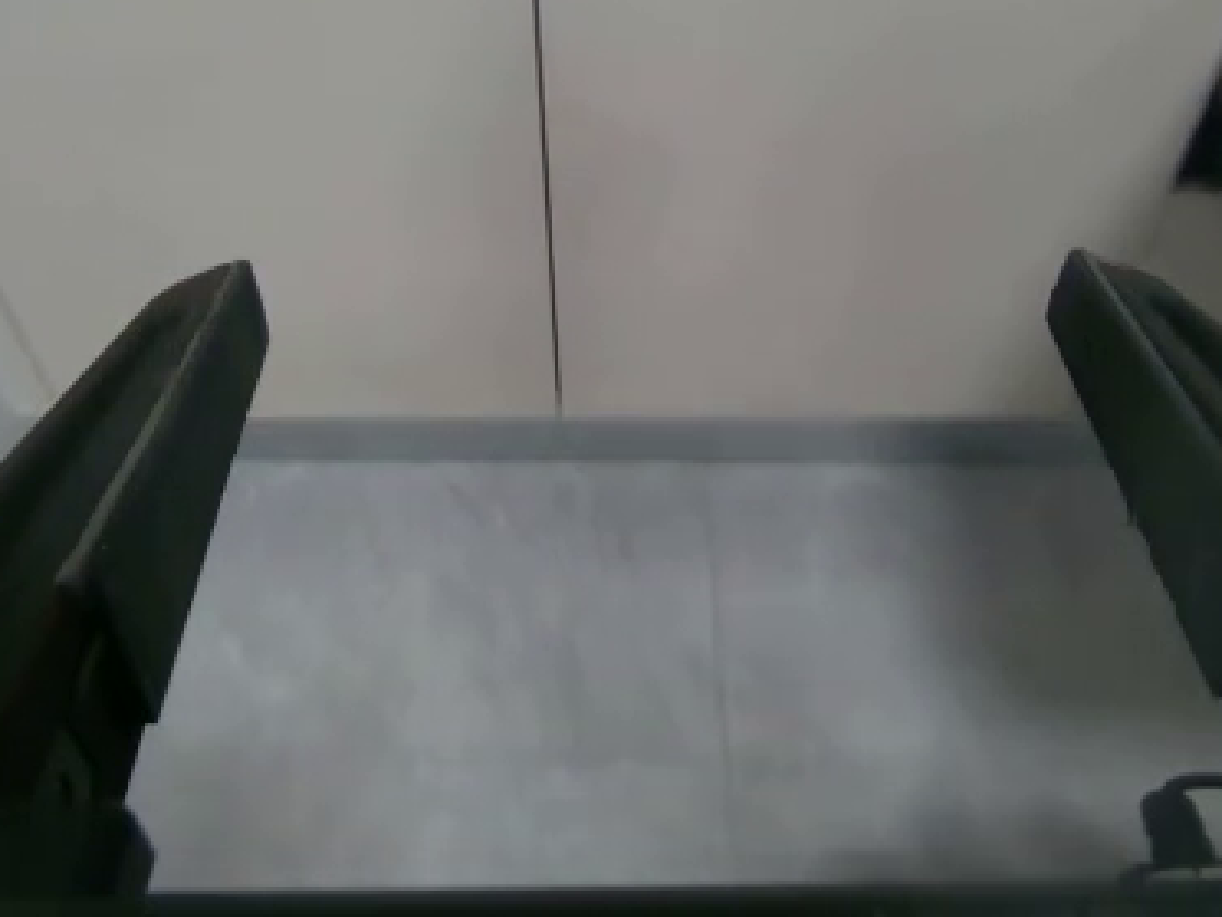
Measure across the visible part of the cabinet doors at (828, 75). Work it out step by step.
Real size ≈ 40.6 cm
Opposite edges: (546, 75), (1213, 75)
Size in pixels = 1213 - 546 = 667 px
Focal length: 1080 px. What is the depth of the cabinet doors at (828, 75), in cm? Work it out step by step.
Distance from the camera = focal length × real size / size in pixels = 1080 × 40.6 / 667 = 65.7 cm
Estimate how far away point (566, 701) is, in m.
0.83
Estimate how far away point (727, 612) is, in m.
0.88
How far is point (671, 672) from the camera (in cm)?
84.4
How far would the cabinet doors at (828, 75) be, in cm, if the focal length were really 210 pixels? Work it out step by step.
Distance from the camera = focal length × real size / size in pixels = 210 × 40.6 / 667 = 12.8 cm
